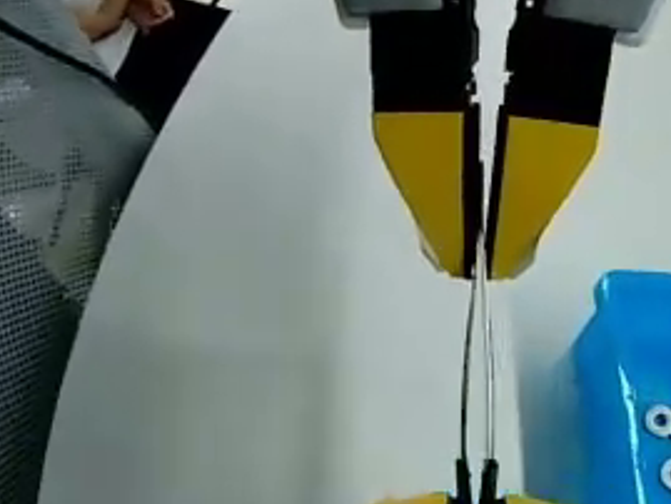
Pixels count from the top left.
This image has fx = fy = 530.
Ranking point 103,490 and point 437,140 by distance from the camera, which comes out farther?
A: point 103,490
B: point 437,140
A
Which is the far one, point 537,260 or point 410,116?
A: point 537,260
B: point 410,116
A
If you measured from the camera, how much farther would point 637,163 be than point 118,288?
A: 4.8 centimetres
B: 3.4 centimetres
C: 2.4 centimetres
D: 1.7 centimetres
A
